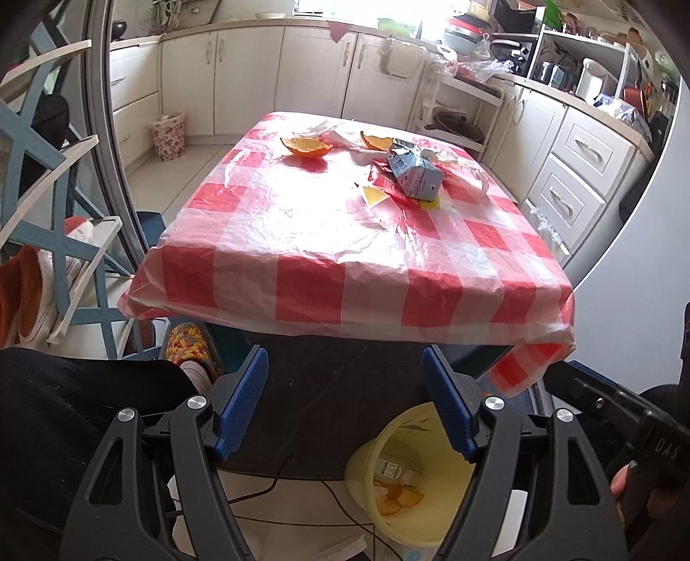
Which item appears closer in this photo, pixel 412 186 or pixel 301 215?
pixel 301 215

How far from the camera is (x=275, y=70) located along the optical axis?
1031mm

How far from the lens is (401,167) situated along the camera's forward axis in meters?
0.332

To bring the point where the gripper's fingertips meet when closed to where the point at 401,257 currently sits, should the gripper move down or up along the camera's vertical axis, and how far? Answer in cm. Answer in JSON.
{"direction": "up", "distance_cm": 5.6}

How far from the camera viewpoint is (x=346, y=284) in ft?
0.715

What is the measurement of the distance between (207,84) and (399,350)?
62.48 inches

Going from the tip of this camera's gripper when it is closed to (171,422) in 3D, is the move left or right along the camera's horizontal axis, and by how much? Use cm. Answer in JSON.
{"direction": "left", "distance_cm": 5.1}

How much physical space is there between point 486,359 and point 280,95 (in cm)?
147.1

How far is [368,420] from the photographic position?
533mm

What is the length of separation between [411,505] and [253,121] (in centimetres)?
172.8

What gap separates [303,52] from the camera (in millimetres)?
964

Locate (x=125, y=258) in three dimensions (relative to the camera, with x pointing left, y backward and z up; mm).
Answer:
(552, -506, 57)

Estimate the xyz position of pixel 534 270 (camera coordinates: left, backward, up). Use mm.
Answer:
(-242, -272, 13)

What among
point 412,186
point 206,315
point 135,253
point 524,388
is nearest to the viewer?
point 206,315

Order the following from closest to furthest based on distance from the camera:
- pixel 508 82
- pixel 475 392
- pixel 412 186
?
pixel 475 392
pixel 412 186
pixel 508 82

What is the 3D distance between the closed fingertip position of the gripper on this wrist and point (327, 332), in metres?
0.099

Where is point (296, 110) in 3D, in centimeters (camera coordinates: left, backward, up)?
(25.5, -122.0, 92.4)

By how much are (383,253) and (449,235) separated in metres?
0.100

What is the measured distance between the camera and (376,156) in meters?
0.399

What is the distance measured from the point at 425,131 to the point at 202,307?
1243 mm

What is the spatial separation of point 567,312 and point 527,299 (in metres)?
0.080

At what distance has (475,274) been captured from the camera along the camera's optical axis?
244 mm

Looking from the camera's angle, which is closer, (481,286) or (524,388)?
(481,286)

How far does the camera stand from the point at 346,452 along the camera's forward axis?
1.568 ft

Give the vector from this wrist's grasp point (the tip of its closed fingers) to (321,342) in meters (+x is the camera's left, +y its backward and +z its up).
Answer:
(0.054, -0.515, -0.118)

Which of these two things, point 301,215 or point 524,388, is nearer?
point 301,215

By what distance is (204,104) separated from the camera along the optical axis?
111.5cm
